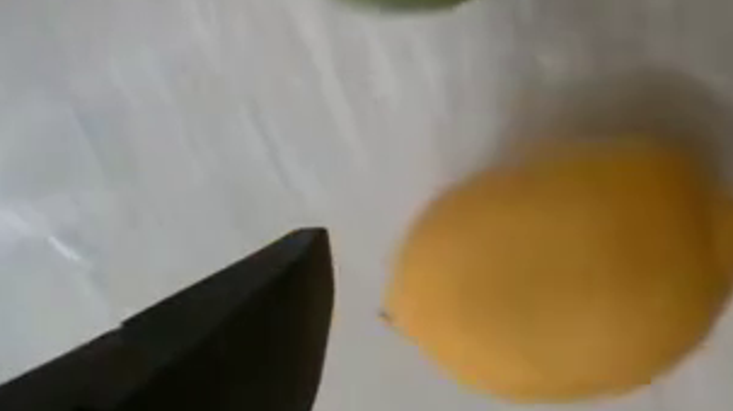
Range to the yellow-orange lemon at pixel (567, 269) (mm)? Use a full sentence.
From the viewpoint of this photo, the yellow-orange lemon at pixel (567, 269) is 130 mm away.
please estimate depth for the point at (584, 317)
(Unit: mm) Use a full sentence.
The estimated depth of the point at (584, 317) from the camera is 129 mm.
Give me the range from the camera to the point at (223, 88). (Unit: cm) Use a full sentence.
The distance from the camera to the point at (223, 88) is 21.1 cm.
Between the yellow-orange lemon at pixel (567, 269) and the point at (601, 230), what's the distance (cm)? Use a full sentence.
The distance separating the yellow-orange lemon at pixel (567, 269) and the point at (601, 230) is roughly 0.9 cm.
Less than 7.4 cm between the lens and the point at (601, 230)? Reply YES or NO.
NO
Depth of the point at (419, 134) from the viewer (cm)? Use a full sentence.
The distance between the lens and the point at (419, 134) is 19.2 cm.
